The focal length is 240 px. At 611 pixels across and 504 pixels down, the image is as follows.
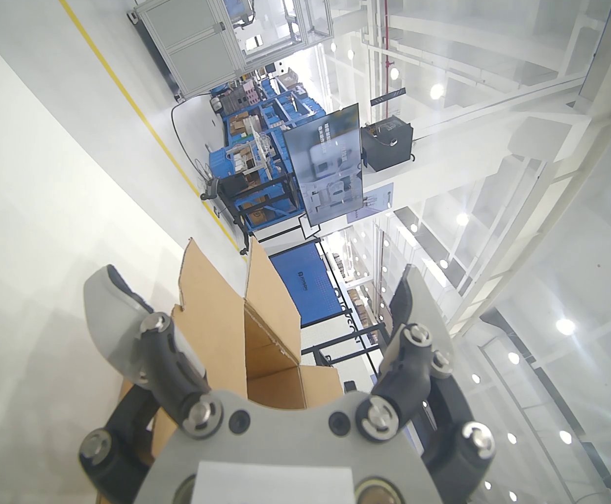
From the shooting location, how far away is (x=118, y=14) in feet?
6.042

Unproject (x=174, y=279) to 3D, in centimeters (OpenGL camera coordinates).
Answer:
(-24.5, -5.1, -42.1)

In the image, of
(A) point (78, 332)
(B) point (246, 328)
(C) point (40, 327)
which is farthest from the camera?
(B) point (246, 328)

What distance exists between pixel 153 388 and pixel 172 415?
1.0 cm

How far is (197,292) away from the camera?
183 millimetres

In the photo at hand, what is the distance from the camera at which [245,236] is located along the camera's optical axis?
133.78 inches

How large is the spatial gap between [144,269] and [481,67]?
541.1 centimetres

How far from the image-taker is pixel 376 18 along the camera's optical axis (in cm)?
426.9

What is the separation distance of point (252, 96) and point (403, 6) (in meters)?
3.140

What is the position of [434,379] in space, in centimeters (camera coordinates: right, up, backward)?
(4.3, -4.2, -7.7)

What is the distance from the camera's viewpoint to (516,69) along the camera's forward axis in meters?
3.336

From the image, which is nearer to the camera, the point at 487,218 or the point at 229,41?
the point at 229,41

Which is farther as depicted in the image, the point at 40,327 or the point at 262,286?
the point at 262,286

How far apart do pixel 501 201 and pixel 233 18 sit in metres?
5.017

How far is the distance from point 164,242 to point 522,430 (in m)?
7.161

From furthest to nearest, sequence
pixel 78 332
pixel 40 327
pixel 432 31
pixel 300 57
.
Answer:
pixel 300 57
pixel 432 31
pixel 78 332
pixel 40 327

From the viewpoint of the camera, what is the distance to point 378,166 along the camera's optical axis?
12.087 ft

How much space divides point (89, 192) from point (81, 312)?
17.2 centimetres

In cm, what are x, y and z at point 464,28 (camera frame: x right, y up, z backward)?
(237.2, 332.2, -336.0)

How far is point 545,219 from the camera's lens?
4.216 meters

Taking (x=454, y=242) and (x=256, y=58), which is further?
(x=454, y=242)

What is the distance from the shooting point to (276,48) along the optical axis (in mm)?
2929

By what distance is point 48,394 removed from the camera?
16.0 cm
